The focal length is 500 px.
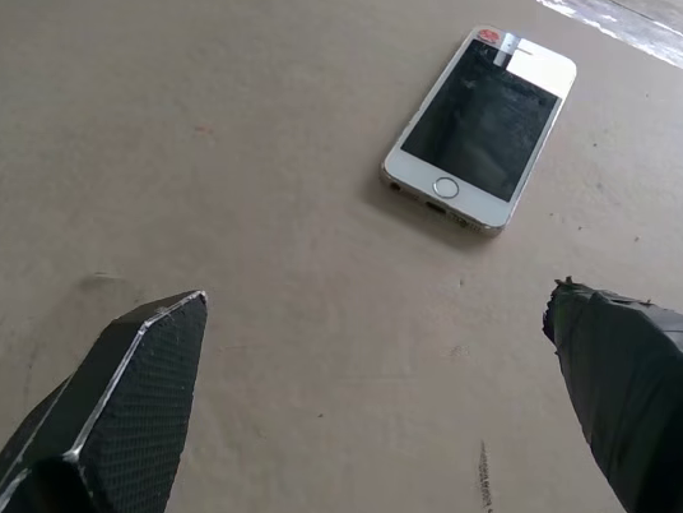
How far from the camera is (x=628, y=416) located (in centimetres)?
7.4

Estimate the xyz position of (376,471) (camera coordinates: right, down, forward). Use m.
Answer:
(0.011, 0.065, 0.151)

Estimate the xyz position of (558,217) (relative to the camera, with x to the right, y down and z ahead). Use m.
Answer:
(0.090, -0.016, 0.211)

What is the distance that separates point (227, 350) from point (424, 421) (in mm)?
68

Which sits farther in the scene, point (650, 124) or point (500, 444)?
point (650, 124)

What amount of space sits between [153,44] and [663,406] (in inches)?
9.49

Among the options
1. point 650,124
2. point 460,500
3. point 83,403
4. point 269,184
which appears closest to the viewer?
point 83,403

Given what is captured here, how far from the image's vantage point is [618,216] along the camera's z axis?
217 mm

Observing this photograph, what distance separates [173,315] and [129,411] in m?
0.020

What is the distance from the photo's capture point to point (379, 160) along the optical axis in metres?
0.213

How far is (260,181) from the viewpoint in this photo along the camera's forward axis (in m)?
0.200

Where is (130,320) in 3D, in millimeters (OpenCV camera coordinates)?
(-32, 10, 76)

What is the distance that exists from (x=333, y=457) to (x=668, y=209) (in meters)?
0.184

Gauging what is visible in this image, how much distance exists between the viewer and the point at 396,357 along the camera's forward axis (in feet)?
0.558

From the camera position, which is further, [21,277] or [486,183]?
[486,183]

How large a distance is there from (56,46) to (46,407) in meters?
0.220

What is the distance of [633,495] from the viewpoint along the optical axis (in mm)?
72

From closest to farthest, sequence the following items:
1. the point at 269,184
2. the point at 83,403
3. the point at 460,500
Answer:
the point at 83,403
the point at 460,500
the point at 269,184

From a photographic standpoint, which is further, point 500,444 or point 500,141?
point 500,141

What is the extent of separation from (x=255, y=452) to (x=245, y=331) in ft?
0.129

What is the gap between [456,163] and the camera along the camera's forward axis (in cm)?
21.1

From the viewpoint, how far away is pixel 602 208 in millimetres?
218

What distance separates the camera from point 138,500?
0.221 feet
